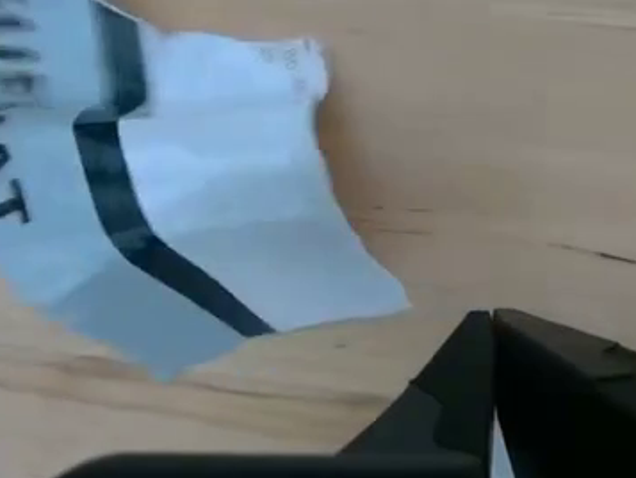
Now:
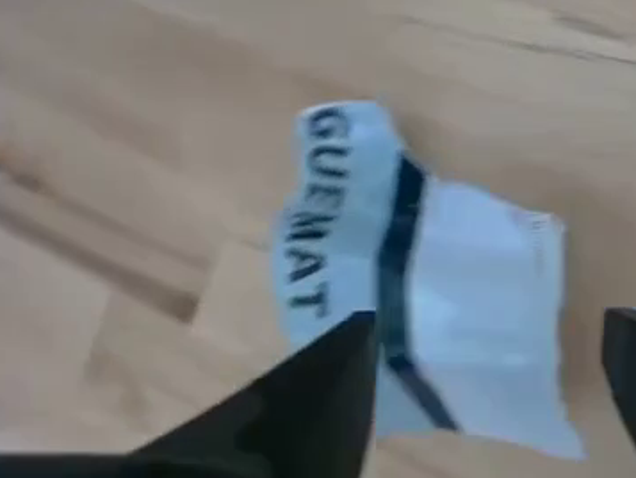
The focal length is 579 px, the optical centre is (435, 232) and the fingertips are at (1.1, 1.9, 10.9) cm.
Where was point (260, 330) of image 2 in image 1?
out of view
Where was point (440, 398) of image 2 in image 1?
[216, 283]
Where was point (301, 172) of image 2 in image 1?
out of view
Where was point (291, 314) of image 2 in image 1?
out of view
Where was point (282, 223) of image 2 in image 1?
out of view
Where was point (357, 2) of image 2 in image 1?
out of view
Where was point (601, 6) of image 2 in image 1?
out of view
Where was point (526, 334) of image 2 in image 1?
[284, 175]
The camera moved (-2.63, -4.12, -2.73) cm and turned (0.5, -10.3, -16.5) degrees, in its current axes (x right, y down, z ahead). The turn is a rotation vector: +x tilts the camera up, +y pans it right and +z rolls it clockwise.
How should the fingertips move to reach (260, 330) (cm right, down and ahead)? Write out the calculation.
Same point in image 1: out of view, so can't triangulate
Estimated depth ≈ 17.6 cm
Right of the camera = (x − centre x) × depth / focal length = (260 − 435) × 17.6 / 579 = -5.3 cm
Down from the camera = (y − centre y) × depth / focal length = (330 − 232) × 17.6 / 579 = 3.0 cm
From the fingertips = (right, down, depth) − fingertips = (-5.3, 3.0, 17.6) − (1.1, 1.9, 10.9) = (-6.4, 1.1, 6.7) cm
Between the fingers? no
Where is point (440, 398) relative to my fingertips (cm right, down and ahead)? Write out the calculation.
Same point in image 1: (216, 283)
Lens distortion: small
With the camera's turn undone = (216, 283) rotated by (-0.5, 10.3, 16.5) degrees = (321, 239)
Shift in y = 239 − 398 = -159 px
Pixels from centre = 239 − 232 = 7 px
Depth = (focal length × move down − pixels from centre × move ahead) / shift = (579 × (-4.12) − 7 × (-2.73)) / (-159) = (-2385.48 − (-19.11)) / (-159) = -2366.37 / (-159) = 14.9 cm
Right of the camera = (x − centre x) × depth / focal length = (440 − 435) × 14.9 / 579 = 0.1 cm
Down from the camera = (y − centre y) × depth / focal length = (398 − 232) × 14.9 / 579 = 4.3 cm
From the fingertips = (right, down, depth) − fingertips = (0.1, 4.3, 14.9) − (1.1, 1.9, 10.9) = (-1.0, 2.4, 4.0) cm
Between the fingers? no
